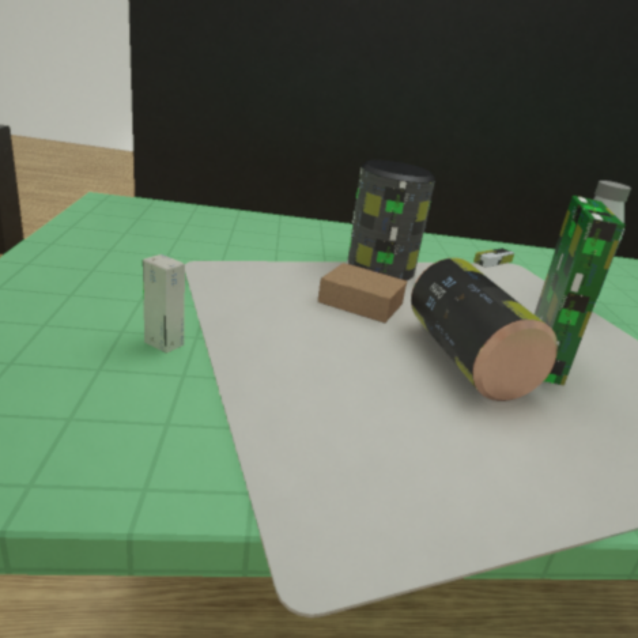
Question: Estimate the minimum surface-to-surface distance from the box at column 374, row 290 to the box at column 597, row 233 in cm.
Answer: 11.7 centimeters

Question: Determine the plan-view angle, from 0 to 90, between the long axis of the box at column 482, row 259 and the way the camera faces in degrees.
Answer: 50 degrees

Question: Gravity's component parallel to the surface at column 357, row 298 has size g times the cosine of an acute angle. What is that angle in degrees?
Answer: 0 degrees

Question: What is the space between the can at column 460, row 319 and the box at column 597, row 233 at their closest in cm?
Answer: 1.0 centimeters

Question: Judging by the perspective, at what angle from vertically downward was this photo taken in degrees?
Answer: 64 degrees

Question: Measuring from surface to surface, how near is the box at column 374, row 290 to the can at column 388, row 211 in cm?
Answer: 3.1 centimeters

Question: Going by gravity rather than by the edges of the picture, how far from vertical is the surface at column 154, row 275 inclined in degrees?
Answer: 0 degrees

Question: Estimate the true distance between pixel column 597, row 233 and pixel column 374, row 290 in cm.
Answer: 18.6 centimeters

